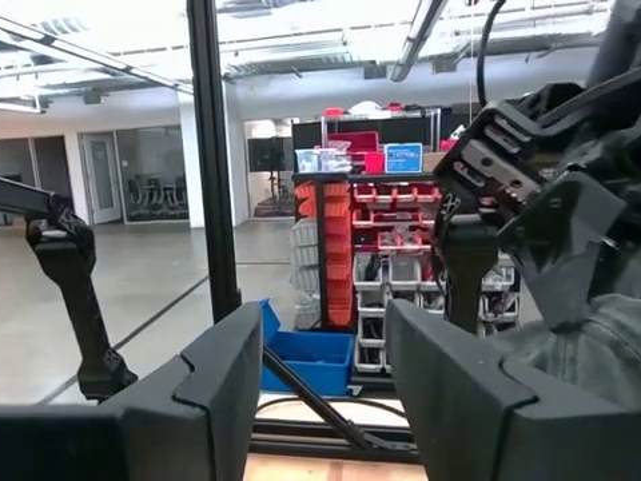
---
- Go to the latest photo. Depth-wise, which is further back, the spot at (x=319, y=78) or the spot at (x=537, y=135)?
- The spot at (x=319, y=78)
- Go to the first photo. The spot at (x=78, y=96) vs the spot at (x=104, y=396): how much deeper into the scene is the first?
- 4.82 m
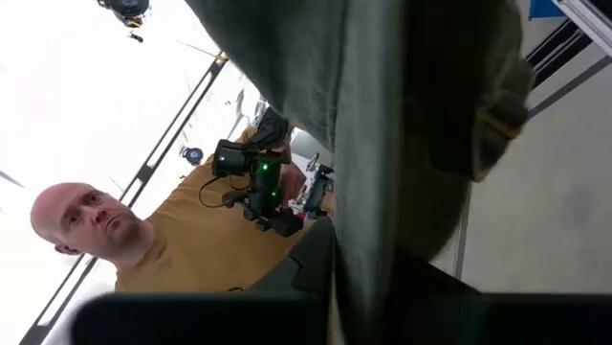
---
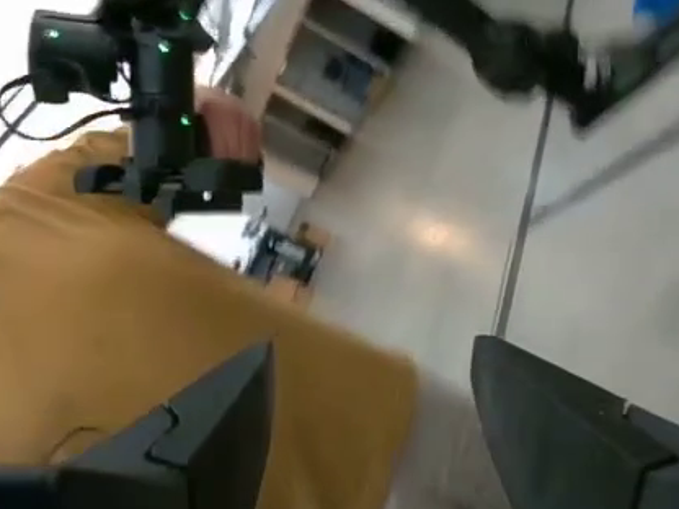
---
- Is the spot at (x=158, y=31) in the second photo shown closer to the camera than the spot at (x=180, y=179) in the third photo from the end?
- Yep
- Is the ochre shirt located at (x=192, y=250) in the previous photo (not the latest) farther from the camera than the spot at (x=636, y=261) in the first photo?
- Yep
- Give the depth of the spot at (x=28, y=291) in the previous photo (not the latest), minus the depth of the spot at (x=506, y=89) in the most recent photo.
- 1.43 m
